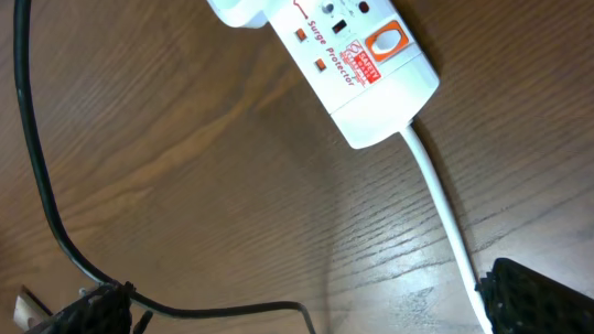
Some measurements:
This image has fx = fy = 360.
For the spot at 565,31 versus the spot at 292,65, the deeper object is the spot at 292,65.
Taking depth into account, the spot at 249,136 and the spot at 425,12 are 151 mm apart.
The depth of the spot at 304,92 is 256 mm.
